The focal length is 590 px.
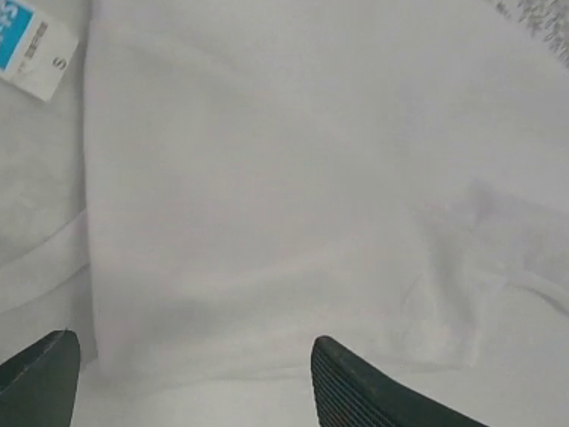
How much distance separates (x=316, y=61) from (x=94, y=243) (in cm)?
10.7

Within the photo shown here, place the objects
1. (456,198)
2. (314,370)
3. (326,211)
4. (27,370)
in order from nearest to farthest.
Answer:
1. (27,370)
2. (314,370)
3. (326,211)
4. (456,198)

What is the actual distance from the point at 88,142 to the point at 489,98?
16.8 centimetres

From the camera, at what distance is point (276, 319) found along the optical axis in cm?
22.6

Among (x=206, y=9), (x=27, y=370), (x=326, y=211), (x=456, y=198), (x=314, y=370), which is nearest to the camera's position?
(x=27, y=370)

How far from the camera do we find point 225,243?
216mm

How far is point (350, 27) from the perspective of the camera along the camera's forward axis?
238mm

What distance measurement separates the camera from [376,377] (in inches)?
4.45

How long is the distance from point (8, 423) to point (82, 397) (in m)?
0.11

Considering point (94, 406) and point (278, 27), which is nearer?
point (94, 406)

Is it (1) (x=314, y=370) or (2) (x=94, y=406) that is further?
(2) (x=94, y=406)

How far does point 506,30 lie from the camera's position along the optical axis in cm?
27.0

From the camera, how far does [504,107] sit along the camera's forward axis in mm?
270

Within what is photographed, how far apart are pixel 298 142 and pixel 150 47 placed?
6.4 cm

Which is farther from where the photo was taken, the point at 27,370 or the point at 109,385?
the point at 109,385

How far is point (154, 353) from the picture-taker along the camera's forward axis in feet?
0.67

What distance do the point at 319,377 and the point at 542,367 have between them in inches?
7.34

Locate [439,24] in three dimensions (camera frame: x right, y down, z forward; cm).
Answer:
(6.0, -7.4, 25.5)

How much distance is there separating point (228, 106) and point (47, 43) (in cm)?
6.5

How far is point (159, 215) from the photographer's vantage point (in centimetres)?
20.5

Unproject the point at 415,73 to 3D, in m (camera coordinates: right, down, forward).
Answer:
(0.051, -0.055, 0.251)

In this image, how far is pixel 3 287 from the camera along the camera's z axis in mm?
182

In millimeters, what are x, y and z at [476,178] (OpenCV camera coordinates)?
(79, -14, 265)
